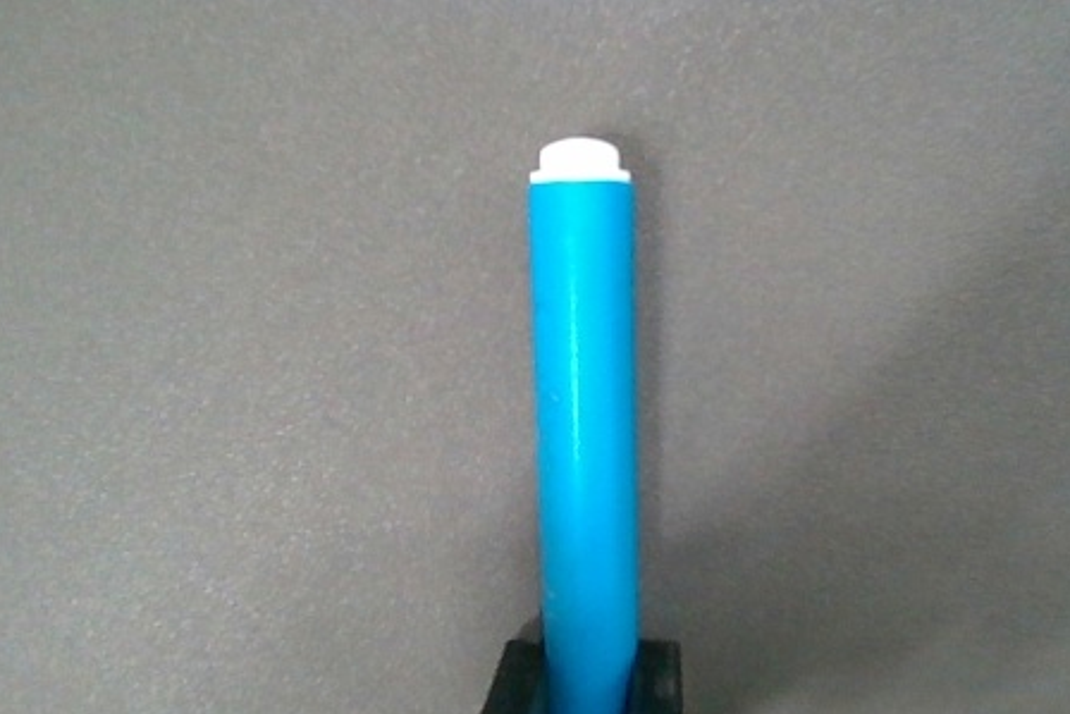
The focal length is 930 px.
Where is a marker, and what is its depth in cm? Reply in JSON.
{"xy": [581, 187], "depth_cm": 12.9}
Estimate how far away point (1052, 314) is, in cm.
14.5
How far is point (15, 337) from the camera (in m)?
0.15
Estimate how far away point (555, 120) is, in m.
0.14
